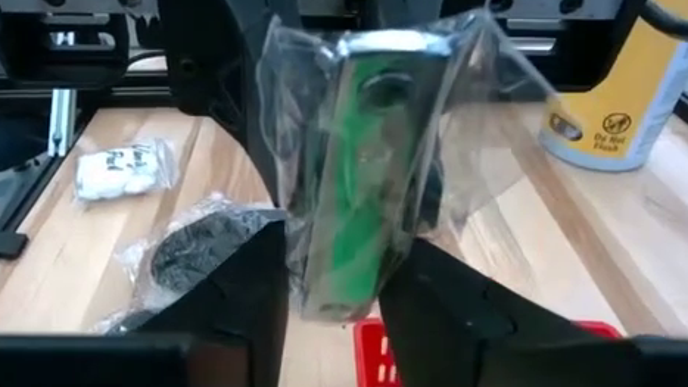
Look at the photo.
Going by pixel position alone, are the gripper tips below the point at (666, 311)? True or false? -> false
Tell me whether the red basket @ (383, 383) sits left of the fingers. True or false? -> false
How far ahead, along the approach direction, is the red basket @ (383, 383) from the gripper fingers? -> 0.138m
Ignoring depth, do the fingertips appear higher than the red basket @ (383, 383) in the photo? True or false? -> true
